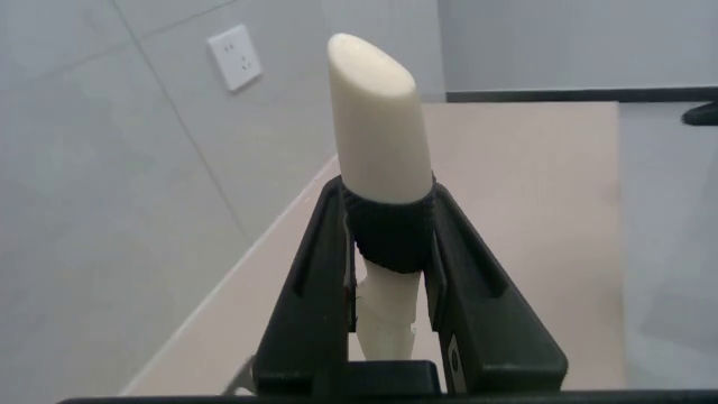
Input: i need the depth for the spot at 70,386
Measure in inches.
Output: 17
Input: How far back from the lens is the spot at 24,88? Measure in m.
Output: 0.37
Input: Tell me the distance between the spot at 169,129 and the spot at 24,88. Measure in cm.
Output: 16
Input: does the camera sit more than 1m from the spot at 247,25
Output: no
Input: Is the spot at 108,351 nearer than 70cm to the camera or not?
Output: yes
